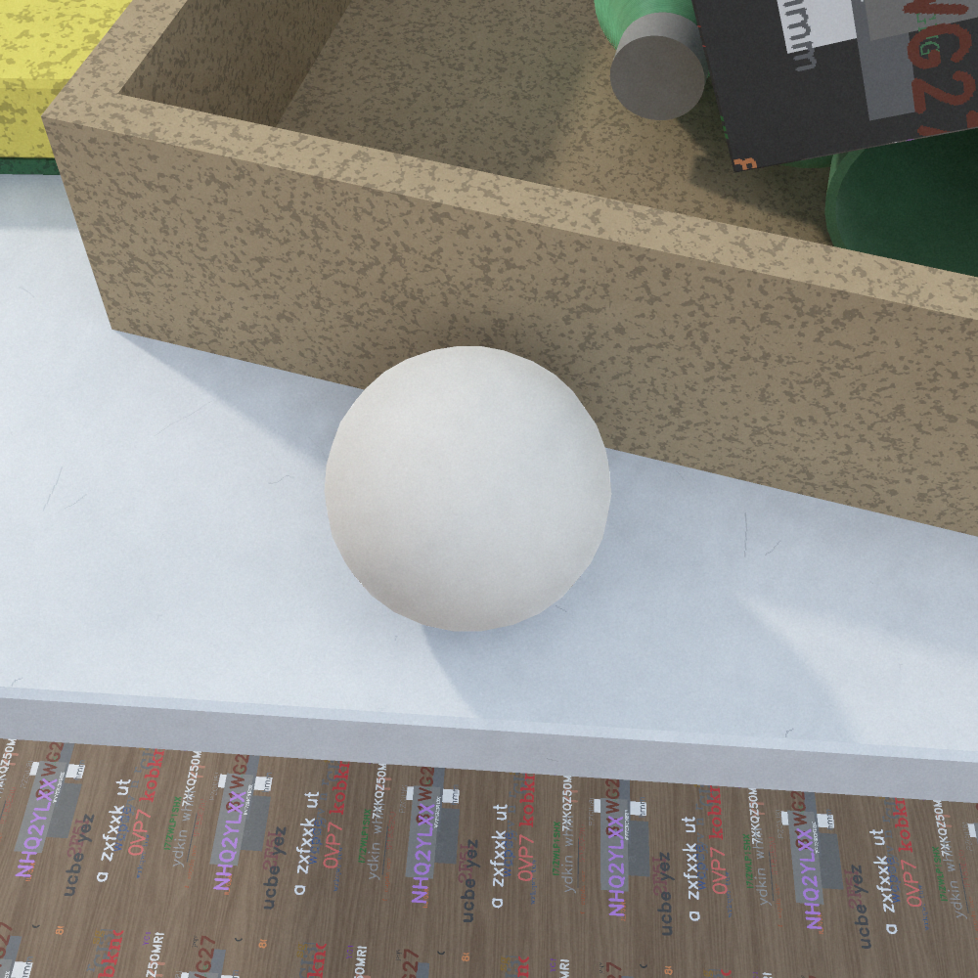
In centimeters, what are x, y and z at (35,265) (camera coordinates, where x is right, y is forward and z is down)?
(-13.9, 35.3, -6.8)

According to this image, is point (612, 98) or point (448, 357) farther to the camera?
point (612, 98)

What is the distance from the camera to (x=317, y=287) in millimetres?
300

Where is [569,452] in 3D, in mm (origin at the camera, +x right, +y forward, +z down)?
(17, 247, -8)

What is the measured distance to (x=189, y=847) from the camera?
931mm

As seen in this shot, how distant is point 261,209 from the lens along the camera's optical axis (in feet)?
0.93

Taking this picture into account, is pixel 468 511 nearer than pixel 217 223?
Yes

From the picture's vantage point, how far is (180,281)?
313mm

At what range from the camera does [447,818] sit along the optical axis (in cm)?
95.3

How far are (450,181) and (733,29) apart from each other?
2.83 inches

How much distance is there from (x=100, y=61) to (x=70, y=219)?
0.09 m

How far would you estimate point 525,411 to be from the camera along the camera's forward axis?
0.804 ft

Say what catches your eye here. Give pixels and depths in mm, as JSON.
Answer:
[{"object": "ball", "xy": [467, 488], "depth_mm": 238}]

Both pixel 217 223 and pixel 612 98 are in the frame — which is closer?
pixel 217 223

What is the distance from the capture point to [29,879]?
91.2cm

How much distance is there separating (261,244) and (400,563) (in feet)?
0.33

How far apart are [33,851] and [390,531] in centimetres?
81.3

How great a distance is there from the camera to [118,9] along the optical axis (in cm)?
36.9
